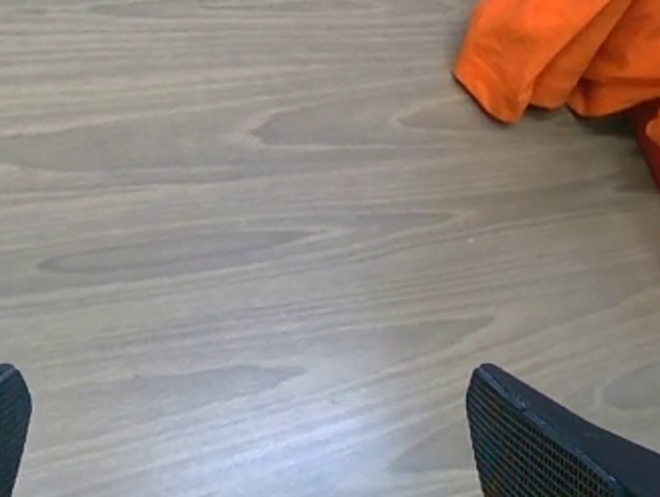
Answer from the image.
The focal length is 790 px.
Query: How far from the camera would you say the point at 227,265 is in centimeters? Answer in a sentence.
Result: Its depth is about 44.4 cm.
Query: How far is the point at 164,287 from me, looking through this camera in centimeters? Tell me briefly.
Result: Roughly 42.4 cm from the viewpoint.
Query: Say which is more distant from the camera: the point at 313,326 or the point at 101,445. Tell me briefly.
Result: The point at 313,326, by depth.
Query: How far does the point at 267,138 lie from the point of view of this shot in centimeters? Answer in a sentence.
Result: It's about 49.2 cm away.
Query: How much distance separates the camera from the point at 388,457 in centimeters? Tell me briefly.
Result: About 43.3 cm from the camera.
Query: How far is the point at 218,196 from where the picture was taken in centimeters? Tell me briefly.
Result: 46.1 cm.
Query: how far is the point at 227,265 from the point at 101,445 in real life
In centimeters, please. Tell me briefly.
Result: ~12.2 cm
Query: Measure the straight-line distance from the point at 218,196 to the point at 313,326. In centimeters, please. Tell me briefly.
Result: approx 9.3 cm
